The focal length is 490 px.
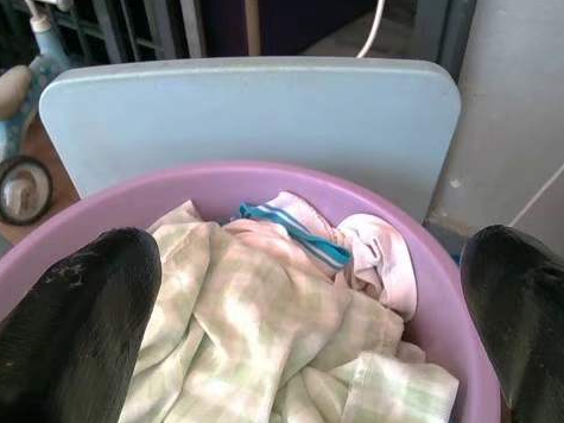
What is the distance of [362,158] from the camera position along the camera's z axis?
17.91 inches

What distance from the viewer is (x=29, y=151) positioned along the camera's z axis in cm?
138.3

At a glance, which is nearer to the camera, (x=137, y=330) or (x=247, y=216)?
(x=137, y=330)

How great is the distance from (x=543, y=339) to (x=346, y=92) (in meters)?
0.370

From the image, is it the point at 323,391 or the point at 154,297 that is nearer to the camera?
the point at 154,297

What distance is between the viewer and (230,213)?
0.431 meters

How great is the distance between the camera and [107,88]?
435 mm

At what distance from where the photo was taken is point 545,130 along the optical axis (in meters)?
0.834

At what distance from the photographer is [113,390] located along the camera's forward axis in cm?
7.8

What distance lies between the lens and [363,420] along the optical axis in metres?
0.256

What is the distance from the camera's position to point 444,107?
1.377 ft

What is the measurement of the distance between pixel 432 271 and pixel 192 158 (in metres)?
0.255

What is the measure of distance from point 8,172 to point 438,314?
1095 millimetres

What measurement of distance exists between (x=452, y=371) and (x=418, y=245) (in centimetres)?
8.9

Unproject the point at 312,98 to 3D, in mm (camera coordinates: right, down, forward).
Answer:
(27, -100, 428)

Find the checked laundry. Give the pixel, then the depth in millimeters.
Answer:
(265, 392), 262 millimeters

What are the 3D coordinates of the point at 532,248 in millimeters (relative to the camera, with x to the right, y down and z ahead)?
(46, 7, 88)

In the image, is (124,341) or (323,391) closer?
(124,341)
